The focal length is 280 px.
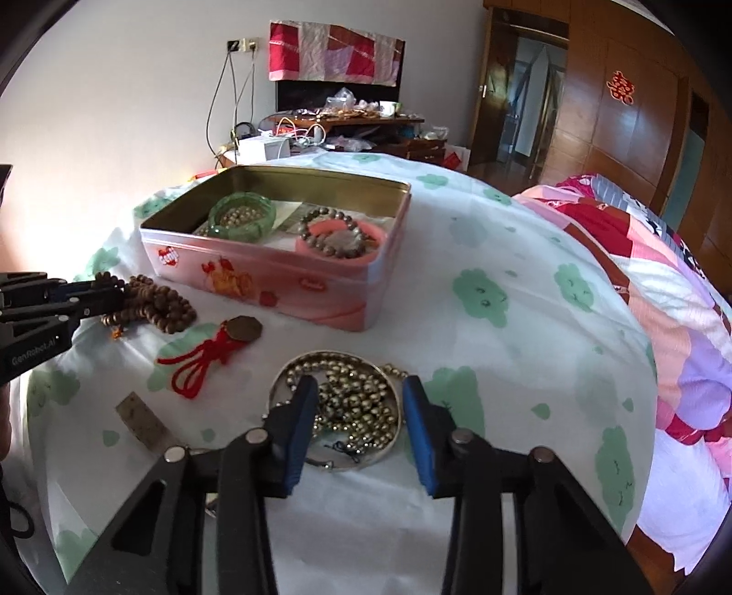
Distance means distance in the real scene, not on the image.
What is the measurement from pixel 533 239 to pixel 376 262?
0.234 meters

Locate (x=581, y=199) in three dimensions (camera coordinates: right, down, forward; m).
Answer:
(0.657, -0.330, 0.576)

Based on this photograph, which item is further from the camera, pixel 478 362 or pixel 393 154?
pixel 393 154

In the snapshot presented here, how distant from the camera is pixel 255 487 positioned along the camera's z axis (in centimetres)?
5.2

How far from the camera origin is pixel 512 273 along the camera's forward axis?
0.224 m

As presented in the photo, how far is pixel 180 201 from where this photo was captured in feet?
0.684

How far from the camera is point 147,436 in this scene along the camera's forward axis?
96 mm

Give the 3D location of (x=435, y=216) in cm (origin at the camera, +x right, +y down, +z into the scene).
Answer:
(8.6, -10.5, 28.9)

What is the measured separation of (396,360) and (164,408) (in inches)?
5.35

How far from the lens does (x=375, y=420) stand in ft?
0.415

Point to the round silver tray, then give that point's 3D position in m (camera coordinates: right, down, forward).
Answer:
(293,366), at (-0.035, 0.030, 0.149)

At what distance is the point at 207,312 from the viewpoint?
17.3cm

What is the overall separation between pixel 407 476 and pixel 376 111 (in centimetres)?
157.5

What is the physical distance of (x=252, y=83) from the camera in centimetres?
102.8

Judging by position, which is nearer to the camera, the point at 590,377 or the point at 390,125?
the point at 590,377

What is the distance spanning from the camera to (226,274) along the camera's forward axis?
0.168 meters

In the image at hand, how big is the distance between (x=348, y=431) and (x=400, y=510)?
0.045 metres

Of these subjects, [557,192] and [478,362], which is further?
[557,192]
